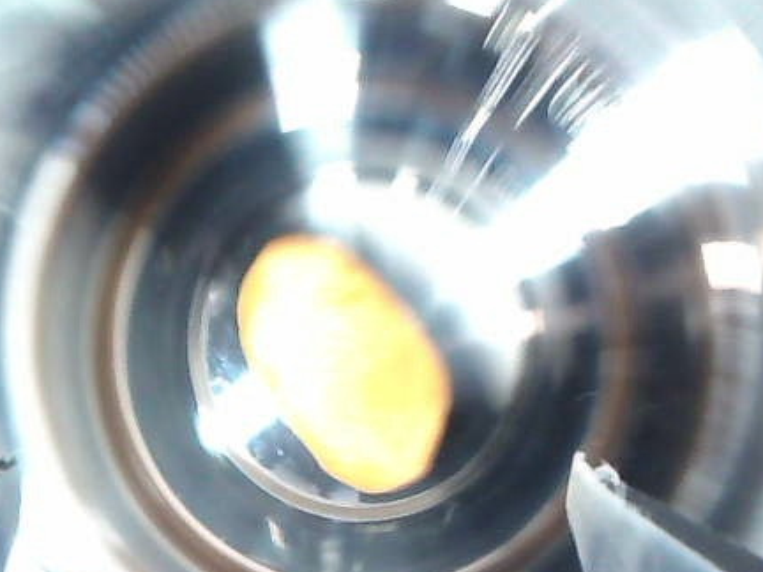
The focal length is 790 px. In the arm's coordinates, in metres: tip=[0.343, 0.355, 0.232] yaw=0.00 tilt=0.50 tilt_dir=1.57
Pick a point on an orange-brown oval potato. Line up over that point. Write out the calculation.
Orange-brown oval potato: pixel (352, 366)
Going straight down, the gripper lands at: (308, 456)
Error right in the image ~ 0.015 m
Error up in the image ~ 0.031 m
Image right, in the arm's axes = (cos(yaw), sin(yaw)) = (cos(0.00), sin(0.00)) = (1.000, 0.000)
Image up, in the arm's axes = (-sin(yaw), cos(yaw)) = (0.000, 1.000)
Move = error right * image right + error up * image up = 0.015 * (1.000, 0.000) + 0.031 * (0.000, 1.000) = (0.015, 0.031) m
Goal = tip + move = (0.343, 0.355) + (0.015, 0.031) = (0.358, 0.386) m
Length of the move = sqrt(0.015**2 + 0.031**2) = 0.034 m
Lined up before the move (within 0.02 m)? 0.034 >= 0.02, so no
